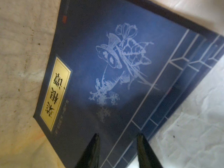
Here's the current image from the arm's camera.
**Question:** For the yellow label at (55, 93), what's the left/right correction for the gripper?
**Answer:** 8.6 cm to the left

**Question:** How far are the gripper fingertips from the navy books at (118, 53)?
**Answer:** Around 6.9 cm

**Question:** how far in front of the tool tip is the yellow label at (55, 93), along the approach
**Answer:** Around 6.8 cm

